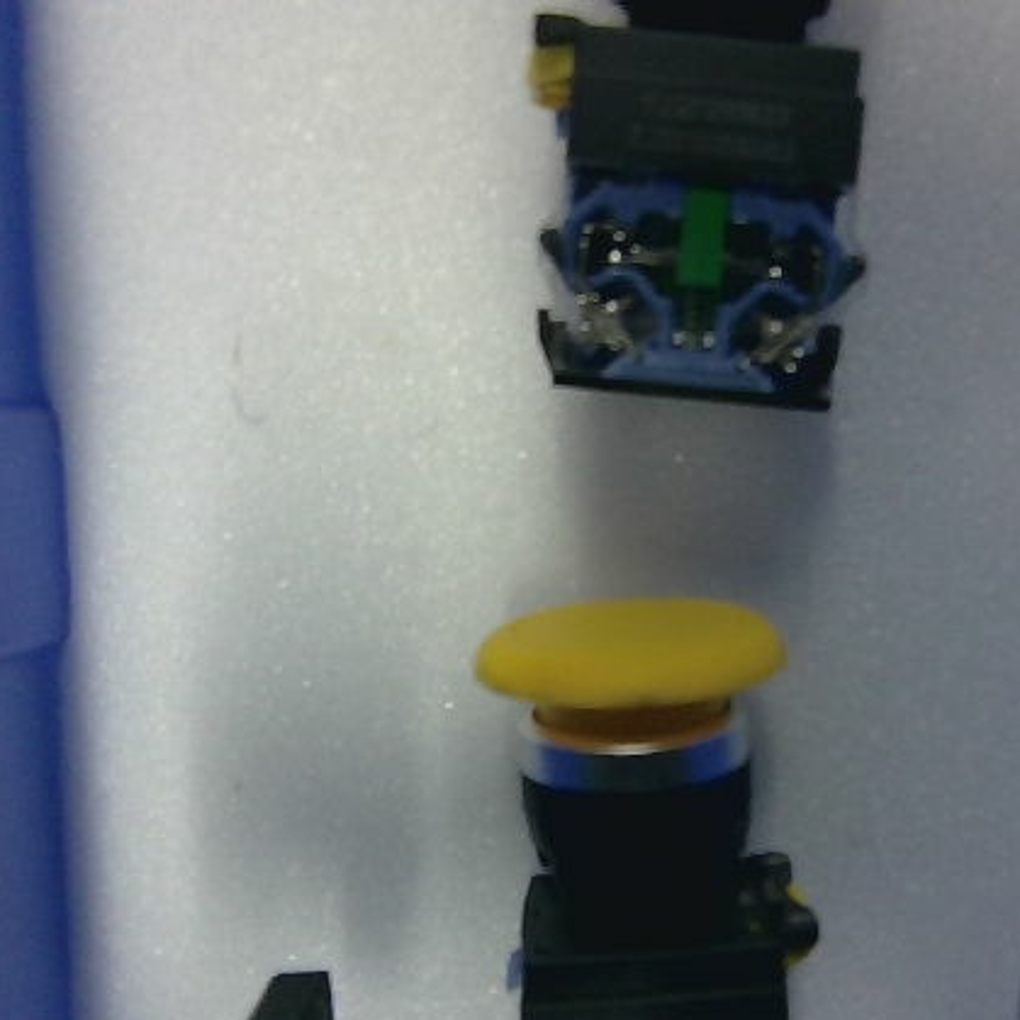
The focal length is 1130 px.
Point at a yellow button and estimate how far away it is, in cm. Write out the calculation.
Pixel: (607, 656)
Endpoints: (480, 654), (785, 654)
Size in pixels = 785 - 480 = 305 px
Actual size ≈ 4.3 cm
Depth = focal length * actual size / size in pixels = 1130 * 4.3 / 305 = 15.9 cm
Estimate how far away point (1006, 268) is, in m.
0.15
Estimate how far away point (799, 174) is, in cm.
12.4
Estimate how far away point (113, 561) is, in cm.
16.0
